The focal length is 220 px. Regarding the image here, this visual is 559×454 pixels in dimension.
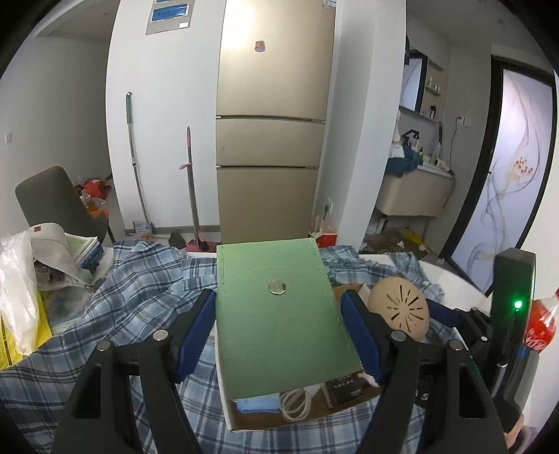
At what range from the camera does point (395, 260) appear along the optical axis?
46.7 cm

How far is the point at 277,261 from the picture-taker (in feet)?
0.440

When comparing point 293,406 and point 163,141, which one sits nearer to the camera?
point 293,406

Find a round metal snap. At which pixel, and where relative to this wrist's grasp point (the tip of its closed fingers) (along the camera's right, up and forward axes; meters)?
(277,287), offset (-0.001, 0.005, -0.009)

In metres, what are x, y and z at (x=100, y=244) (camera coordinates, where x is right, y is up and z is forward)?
(-0.421, -0.021, 0.374)

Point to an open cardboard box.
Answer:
(280, 421)

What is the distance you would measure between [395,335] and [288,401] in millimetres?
200

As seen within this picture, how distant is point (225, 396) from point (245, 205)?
3.333 ft

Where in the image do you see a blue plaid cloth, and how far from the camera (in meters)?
[140,304], 0.276 meters

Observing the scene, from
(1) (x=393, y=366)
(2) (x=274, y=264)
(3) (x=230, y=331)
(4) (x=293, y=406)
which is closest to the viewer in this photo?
(1) (x=393, y=366)

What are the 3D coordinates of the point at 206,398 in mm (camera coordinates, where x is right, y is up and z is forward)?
(-91, -202, 198)

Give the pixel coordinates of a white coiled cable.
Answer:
[297,402]

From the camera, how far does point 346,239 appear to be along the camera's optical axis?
1.505 metres

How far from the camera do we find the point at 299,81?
0.799 metres

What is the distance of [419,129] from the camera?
4.846 ft

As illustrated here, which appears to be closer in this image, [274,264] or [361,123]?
[274,264]

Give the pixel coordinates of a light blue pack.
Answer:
[259,403]

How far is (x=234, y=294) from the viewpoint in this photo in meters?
0.116

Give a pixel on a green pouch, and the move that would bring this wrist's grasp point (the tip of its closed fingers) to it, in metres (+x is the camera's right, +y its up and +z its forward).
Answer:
(280, 321), offset (0.001, -0.011, -0.022)

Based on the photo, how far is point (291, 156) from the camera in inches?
40.00

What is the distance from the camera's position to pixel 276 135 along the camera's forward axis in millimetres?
941

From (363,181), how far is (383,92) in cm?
58.5

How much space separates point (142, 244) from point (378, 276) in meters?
0.462
